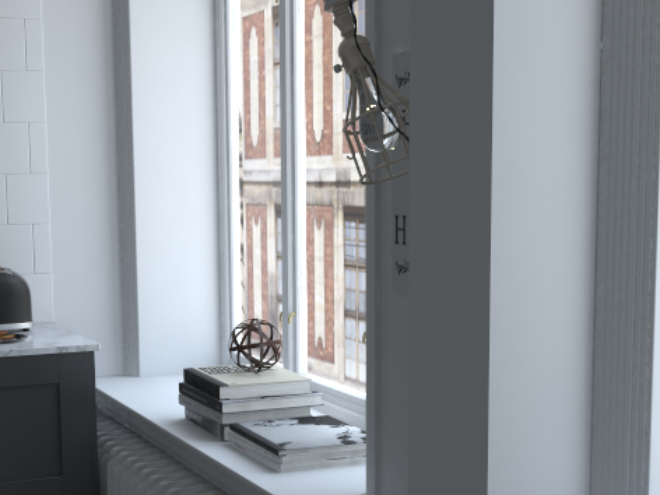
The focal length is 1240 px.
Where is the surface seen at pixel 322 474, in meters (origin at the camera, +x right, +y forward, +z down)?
(-0.02, 2.79, 0.52)

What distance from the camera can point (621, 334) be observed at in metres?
2.06

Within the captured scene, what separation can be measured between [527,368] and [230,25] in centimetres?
258

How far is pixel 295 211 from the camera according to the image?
373cm

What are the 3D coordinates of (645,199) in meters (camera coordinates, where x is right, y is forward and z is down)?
(0.50, 2.04, -0.07)

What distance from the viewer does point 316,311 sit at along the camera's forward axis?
12.0 feet

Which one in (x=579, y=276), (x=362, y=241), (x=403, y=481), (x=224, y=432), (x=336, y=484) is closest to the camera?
(x=579, y=276)

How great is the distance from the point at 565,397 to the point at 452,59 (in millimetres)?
577

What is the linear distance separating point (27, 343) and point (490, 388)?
2144mm

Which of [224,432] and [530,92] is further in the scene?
[224,432]

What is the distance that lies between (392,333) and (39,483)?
152cm

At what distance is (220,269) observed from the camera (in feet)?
14.1

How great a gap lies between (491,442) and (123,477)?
1.89 meters

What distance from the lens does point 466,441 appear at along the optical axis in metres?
1.80

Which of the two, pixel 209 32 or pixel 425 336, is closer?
pixel 425 336

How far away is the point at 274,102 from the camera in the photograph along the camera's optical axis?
154 inches

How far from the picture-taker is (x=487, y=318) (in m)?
1.77

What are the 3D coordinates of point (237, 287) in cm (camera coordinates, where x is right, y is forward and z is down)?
(-32, 426, 14)

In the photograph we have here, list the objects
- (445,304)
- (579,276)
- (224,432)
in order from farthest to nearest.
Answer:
(224,432)
(579,276)
(445,304)

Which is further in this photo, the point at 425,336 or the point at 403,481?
the point at 403,481

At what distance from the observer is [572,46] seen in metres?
1.96

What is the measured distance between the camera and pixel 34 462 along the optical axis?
3.53 metres

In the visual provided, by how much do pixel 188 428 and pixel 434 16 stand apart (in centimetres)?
180
